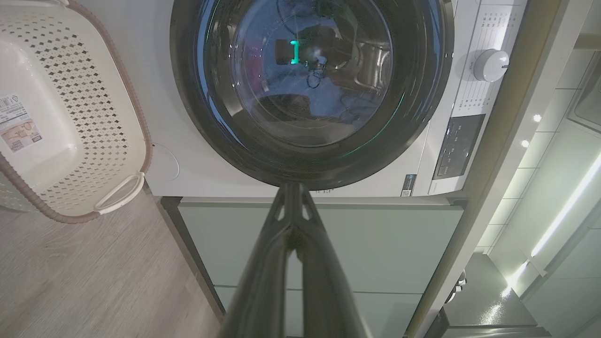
[INFO] the door @ (310,159) to pixel (187,325) dist: 851 millimetres
[INFO] the door @ (310,159) z-depth: 502 millimetres
[INFO] depth of pixel (187,325): 858 millimetres
[INFO] line length pixel (239,18) to pixel (282,88): 145 millimetres
[INFO] pixel (437,300) → pixel (122,122) length: 1030 millimetres
[INFO] measured depth of pixel (327,14): 397 millimetres
[INFO] pixel (395,12) camera depth: 365 millimetres
